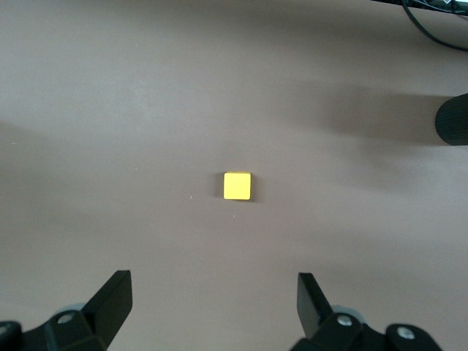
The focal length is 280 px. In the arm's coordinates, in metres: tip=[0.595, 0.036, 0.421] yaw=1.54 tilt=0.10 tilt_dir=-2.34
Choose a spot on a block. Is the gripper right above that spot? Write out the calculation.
Block: pixel (237, 186)
Going straight down, the gripper lands at: (242, 198)
Offset right in the image ≈ -0.011 m
Offset up in the image ≈ 0.023 m
Image right, in the arm's axes = (cos(yaw), sin(yaw)) = (cos(1.54), sin(1.54)) = (0.031, 1.000)
Image up, in the arm's axes = (-sin(yaw), cos(yaw)) = (-1.000, 0.031)
Move = offset right · image right + offset up · image up = -0.011 · (0.031, 1.000) + 0.023 · (-1.000, 0.031) = (-0.023, -0.010) m
Goal = tip + move = (0.595, 0.036) + (-0.023, -0.010) = (0.572, 0.026) m
Length of the move = √((-0.023)² + (-0.010)²) = 0.025 m
Lined up (within 0.02 m)? 0.025 ≥ 0.02, so no
